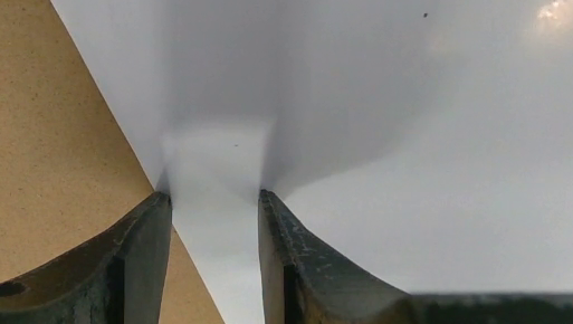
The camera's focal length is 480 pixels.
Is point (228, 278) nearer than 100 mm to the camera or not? no
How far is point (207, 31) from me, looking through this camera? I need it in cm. The depth is 11.1 cm.
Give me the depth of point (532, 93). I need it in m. Approximately 0.138 m.
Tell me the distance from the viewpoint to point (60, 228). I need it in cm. Its depth is about 15.1 cm.
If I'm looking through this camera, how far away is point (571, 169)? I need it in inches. Roughly 6.4 in.
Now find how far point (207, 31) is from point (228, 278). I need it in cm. That's roughly 10.4 cm.
